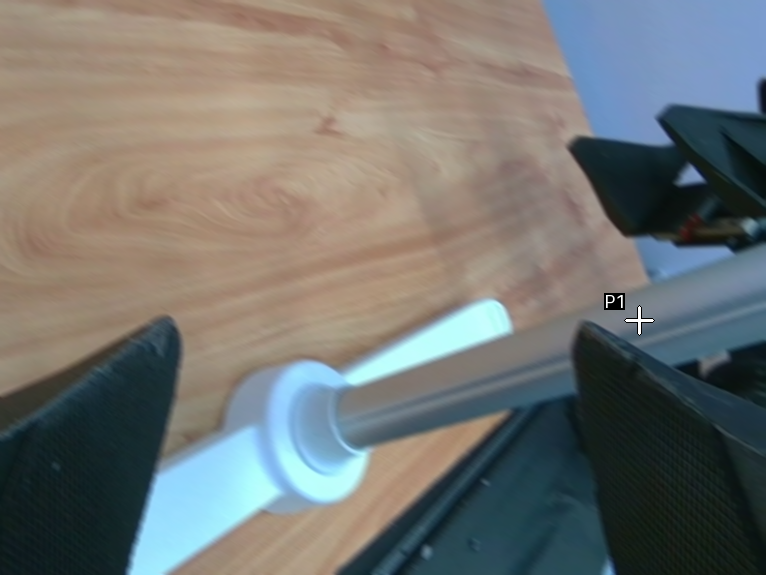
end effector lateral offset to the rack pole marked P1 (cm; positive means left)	-7.3
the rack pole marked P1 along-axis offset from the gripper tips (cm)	2.3
